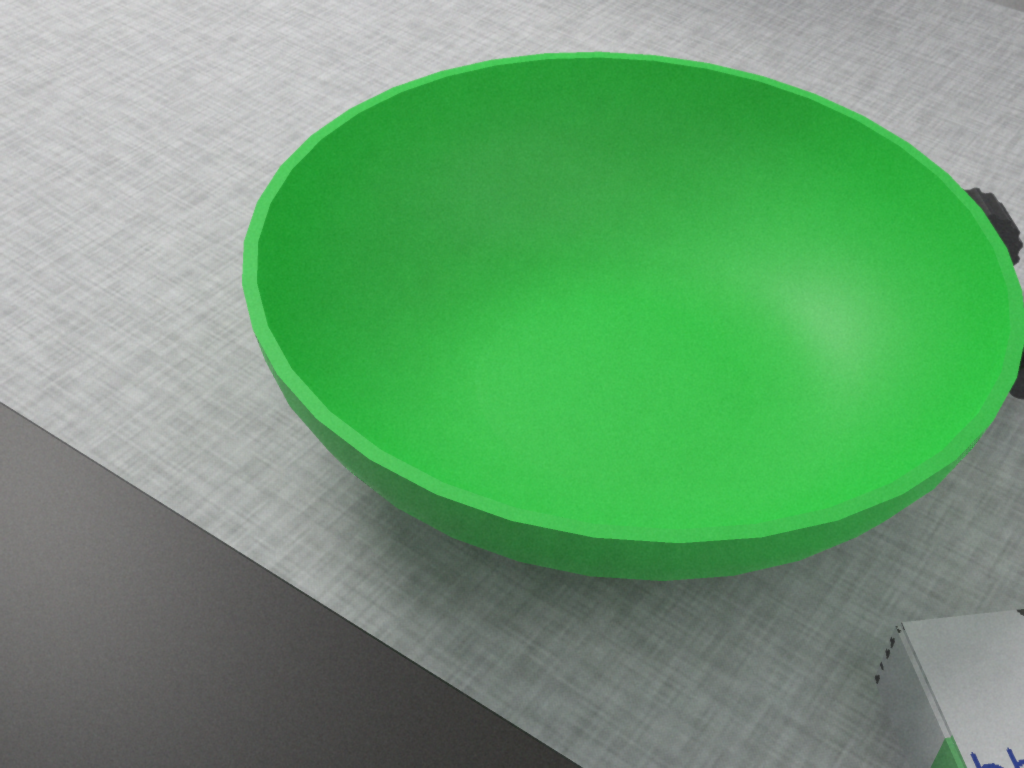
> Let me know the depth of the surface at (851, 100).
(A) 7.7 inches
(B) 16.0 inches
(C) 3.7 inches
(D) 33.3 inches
B
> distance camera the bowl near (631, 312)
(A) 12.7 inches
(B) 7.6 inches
A
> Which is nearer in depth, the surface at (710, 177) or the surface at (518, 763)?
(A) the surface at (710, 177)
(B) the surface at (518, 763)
B
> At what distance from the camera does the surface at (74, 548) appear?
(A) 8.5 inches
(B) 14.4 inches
A
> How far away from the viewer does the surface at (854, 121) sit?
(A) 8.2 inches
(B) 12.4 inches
B
